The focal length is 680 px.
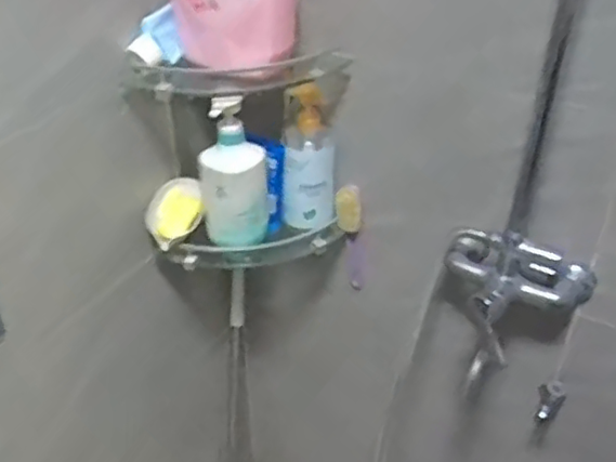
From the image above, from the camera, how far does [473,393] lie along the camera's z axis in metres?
1.161

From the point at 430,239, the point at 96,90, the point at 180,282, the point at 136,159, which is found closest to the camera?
the point at 96,90

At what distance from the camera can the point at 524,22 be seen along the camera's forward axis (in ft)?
2.612

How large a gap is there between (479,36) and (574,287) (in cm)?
36.4

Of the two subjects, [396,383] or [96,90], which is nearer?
[96,90]

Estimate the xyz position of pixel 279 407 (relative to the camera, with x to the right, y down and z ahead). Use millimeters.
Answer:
(-64, 392, 1515)

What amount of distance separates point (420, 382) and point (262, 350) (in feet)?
1.285

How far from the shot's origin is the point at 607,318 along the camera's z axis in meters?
0.988

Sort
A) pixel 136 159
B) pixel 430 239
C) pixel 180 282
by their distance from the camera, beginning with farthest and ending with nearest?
pixel 180 282
pixel 430 239
pixel 136 159

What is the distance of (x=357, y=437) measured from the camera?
1.437m

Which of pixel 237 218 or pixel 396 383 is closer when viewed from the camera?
pixel 237 218

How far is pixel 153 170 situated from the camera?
1009 mm

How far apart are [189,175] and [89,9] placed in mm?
310

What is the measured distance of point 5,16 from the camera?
0.731 m

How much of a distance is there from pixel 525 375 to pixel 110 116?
0.739m

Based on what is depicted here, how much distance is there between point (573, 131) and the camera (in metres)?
0.937

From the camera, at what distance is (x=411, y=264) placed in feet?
3.760

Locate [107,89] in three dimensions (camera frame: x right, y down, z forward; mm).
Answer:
(-266, -188, 891)

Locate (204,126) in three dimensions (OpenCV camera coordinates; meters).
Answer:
(-0.152, -0.153, 0.991)

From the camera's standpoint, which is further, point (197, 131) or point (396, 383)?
point (396, 383)

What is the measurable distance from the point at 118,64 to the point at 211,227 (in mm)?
279

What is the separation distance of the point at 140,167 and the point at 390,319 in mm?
507

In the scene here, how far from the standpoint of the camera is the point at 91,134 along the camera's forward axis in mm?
891
